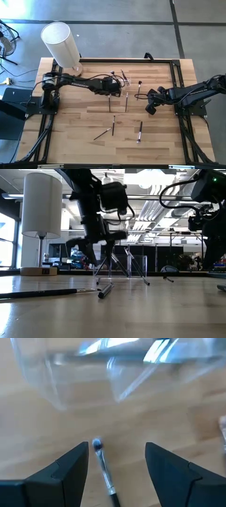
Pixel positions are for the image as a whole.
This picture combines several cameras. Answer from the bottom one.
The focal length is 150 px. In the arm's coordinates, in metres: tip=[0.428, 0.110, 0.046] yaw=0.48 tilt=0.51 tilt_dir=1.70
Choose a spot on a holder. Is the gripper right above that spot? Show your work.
Holder: at (109, 373)
Where the gripper would land: (110, 448)
Gap right in the image ~ -0.002 m
Gap up in the image ~ 0.071 m
Image right, in the arm's axes = (cos(yaw), sin(yaw)) = (cos(0.48), sin(0.48)) = (0.887, 0.462)
Image up, in the arm's axes = (-sin(yaw), cos(yaw)) = (-0.462, 0.887)
Move = gap right * image right + gap up * image up = -0.002 * (0.887, 0.462) + 0.071 * (-0.462, 0.887) = (-0.035, 0.062) m
Goal = tip + move = (0.428, 0.110) + (-0.035, 0.062) = (0.393, 0.172) m
Distance to move = sqrt((-0.035)**2 + 0.062**2) = 0.071 m
Lined up (within 0.02 m)? 0.071 >= 0.02, so no
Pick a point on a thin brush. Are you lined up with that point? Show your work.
Thin brush: at (104, 469)
Where the gripper would land: (110, 448)
Gap right in the image ~ -0.005 m
Gap up in the image ~ -0.019 m
Image right, in the arm's axes = (cos(yaw), sin(yaw)) = (cos(0.48), sin(0.48)) = (0.887, 0.462)
Image up, in the arm's axes = (-sin(yaw), cos(yaw)) = (-0.462, 0.887)
Move = gap right * image right + gap up * image up = -0.005 * (0.887, 0.462) + (-0.019) * (-0.462, 0.887) = (0.004, -0.019) m
Goal = tip + move = (0.428, 0.110) + (0.004, -0.019) = (0.432, 0.091) m
Distance to move = sqrt(0.004**2 + (-0.019)**2) = 0.019 m
Lined up (within 0.02 m)? 0.019 < 0.02, so yes
